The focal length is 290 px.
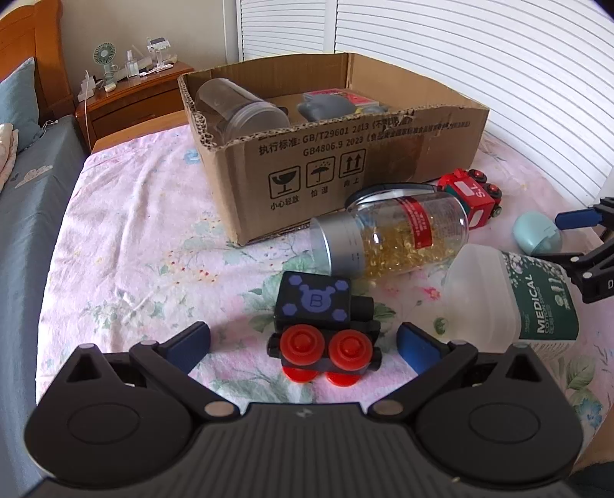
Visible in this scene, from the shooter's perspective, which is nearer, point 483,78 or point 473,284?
point 473,284

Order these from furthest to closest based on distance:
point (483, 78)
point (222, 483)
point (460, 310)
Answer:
point (483, 78) > point (460, 310) > point (222, 483)

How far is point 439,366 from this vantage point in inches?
2.97

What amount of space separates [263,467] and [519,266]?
0.521 ft

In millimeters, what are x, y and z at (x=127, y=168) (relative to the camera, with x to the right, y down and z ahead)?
(-193, -98, 260)

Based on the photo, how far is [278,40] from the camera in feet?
2.839

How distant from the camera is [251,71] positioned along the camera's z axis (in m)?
0.310

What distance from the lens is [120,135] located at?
328 mm

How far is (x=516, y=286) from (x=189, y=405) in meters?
0.153

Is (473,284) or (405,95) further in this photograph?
(405,95)

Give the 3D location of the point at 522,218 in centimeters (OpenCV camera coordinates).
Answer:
(18.8, -3.3, 18.9)

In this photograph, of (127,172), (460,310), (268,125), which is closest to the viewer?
(460,310)

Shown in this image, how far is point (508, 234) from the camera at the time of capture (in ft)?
0.662

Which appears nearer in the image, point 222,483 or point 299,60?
point 222,483

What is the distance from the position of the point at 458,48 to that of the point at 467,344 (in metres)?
0.586

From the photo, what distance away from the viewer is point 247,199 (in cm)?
15.9

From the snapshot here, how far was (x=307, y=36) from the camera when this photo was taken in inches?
28.81

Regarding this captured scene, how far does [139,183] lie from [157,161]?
0.039m

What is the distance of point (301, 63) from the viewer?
12.89 inches

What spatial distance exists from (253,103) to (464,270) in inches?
7.09

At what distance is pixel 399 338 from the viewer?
0.132 m

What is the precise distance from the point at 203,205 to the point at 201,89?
0.109m

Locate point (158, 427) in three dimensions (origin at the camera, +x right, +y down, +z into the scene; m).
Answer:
(-0.032, 0.038, 0.050)
